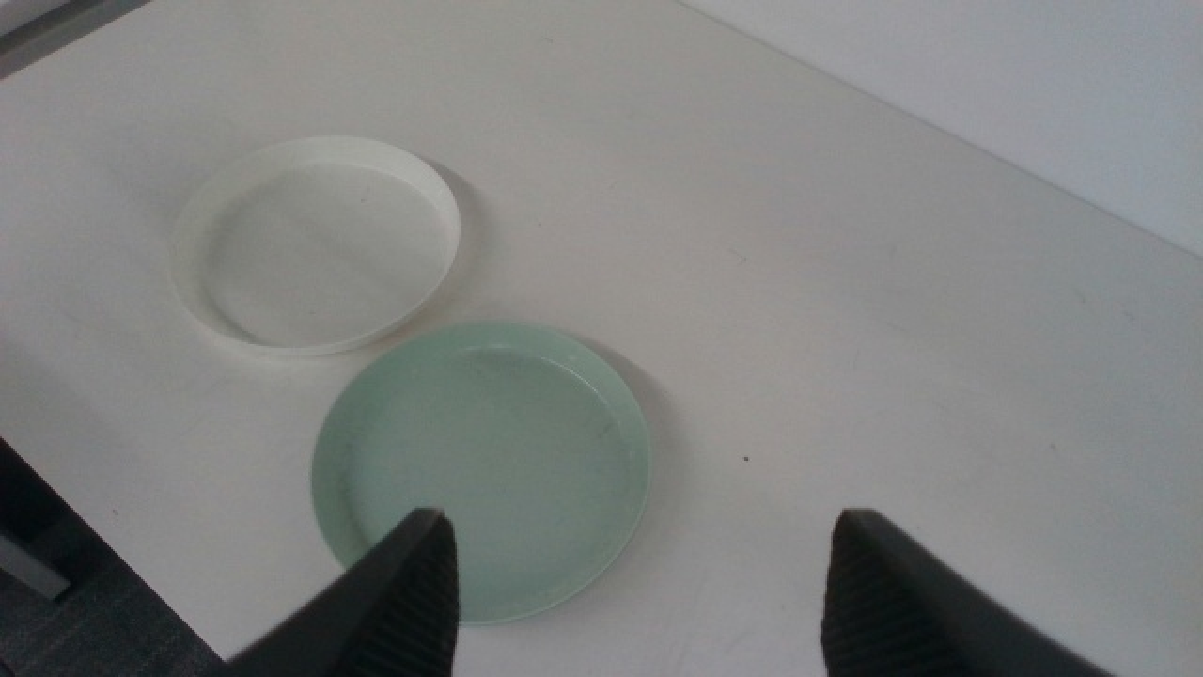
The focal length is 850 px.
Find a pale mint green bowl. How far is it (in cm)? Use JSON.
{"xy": [485, 425], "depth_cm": 49.6}
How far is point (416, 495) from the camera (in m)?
0.469
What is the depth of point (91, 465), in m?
0.480
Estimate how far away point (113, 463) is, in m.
0.481
